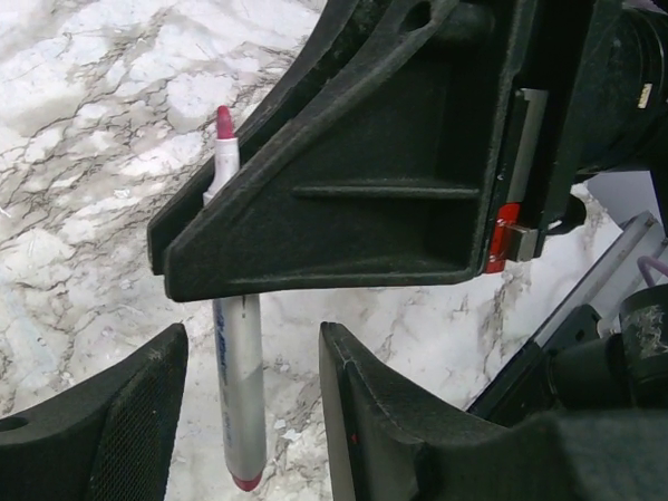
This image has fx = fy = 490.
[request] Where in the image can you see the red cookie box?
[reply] Not in frame
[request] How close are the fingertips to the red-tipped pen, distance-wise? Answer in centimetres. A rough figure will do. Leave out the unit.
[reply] 2
